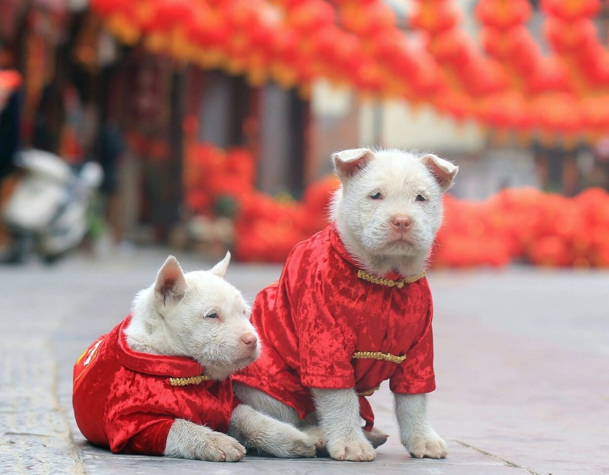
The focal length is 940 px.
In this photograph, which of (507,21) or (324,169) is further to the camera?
(324,169)

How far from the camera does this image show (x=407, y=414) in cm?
297

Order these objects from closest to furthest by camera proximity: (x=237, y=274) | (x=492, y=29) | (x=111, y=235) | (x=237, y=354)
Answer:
(x=237, y=354) → (x=237, y=274) → (x=492, y=29) → (x=111, y=235)

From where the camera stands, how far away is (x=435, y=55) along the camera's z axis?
494 inches

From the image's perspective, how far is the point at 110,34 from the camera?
14.5 m

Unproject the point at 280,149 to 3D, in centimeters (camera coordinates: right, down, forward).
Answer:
(-41, -150, 1606)

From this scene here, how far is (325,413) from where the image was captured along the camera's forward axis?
2.85m

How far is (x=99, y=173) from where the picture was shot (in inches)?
492

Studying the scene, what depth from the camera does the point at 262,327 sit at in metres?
3.06

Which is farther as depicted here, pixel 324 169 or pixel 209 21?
pixel 324 169

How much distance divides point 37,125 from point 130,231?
412 centimetres

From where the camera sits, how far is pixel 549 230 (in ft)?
45.8

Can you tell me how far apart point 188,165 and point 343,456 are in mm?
12753

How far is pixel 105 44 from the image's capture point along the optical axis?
46.9ft

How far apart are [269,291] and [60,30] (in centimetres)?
1171

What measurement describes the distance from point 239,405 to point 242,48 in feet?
31.1

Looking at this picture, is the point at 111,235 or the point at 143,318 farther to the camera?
the point at 111,235

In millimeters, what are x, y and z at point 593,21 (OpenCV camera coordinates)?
(6574, -4932, 21391)

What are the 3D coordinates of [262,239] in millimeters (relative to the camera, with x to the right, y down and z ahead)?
(-566, 24, 12695)

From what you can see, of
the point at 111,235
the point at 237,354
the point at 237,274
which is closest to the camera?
the point at 237,354

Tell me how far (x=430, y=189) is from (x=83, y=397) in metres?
1.24

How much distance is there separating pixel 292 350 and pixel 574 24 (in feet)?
36.0

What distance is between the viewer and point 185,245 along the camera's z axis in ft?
48.9
